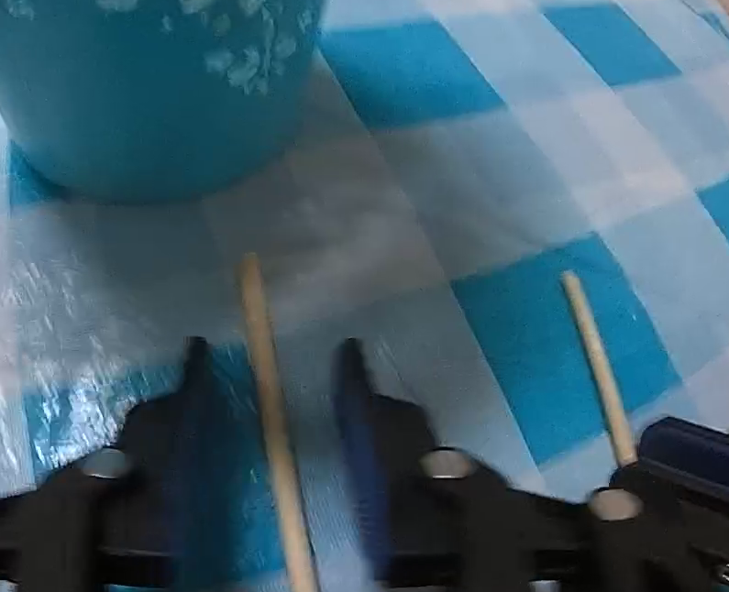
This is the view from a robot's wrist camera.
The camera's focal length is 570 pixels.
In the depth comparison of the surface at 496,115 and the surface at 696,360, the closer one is the surface at 696,360.
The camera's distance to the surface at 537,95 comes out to 20.3 centimetres.
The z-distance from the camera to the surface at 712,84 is 23.1 centimetres.
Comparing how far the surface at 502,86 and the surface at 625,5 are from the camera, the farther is the surface at 625,5.
